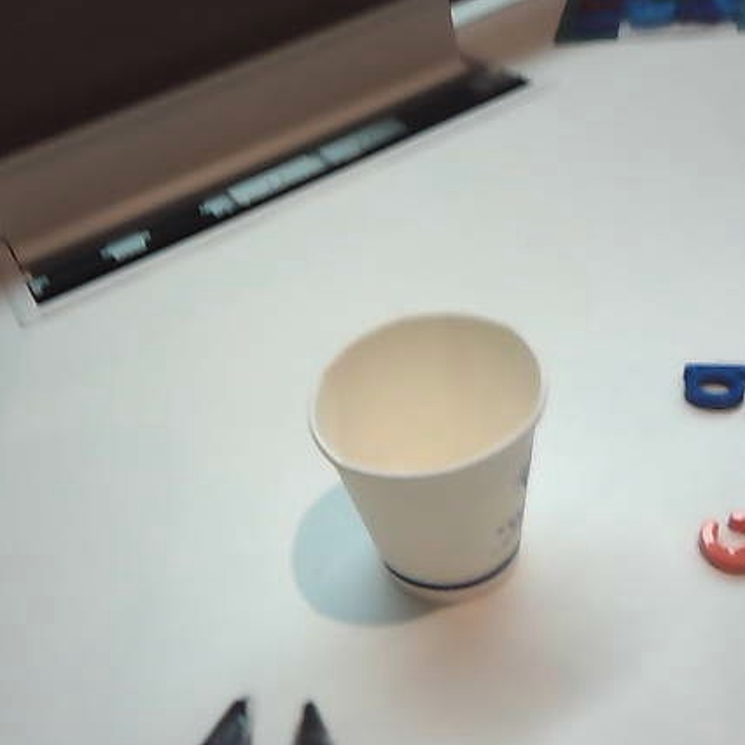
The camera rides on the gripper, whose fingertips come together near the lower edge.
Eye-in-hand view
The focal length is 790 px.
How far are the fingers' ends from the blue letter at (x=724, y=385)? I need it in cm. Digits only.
29.2
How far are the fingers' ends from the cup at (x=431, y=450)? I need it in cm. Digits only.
20.4
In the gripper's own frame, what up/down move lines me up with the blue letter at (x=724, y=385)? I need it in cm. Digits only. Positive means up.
-7.0
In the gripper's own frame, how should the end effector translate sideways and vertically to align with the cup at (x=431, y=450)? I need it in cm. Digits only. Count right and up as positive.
3.8, -7.4
